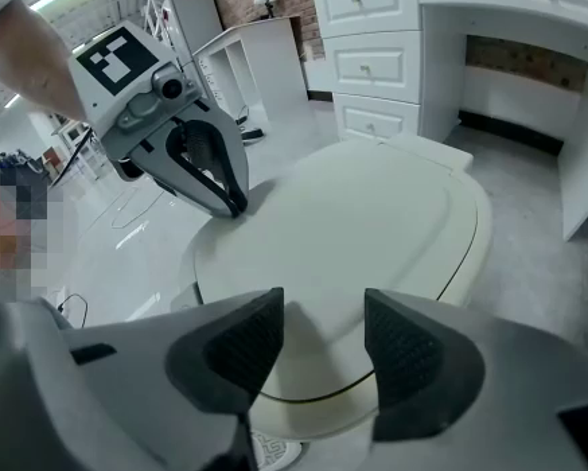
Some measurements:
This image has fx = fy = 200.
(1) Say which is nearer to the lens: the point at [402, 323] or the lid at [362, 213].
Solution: It looks like the point at [402, 323] is nearer.
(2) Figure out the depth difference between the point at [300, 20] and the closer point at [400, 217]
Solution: Around 35.8 in deeper.
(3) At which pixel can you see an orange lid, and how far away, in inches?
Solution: I can't spot any orange lid.
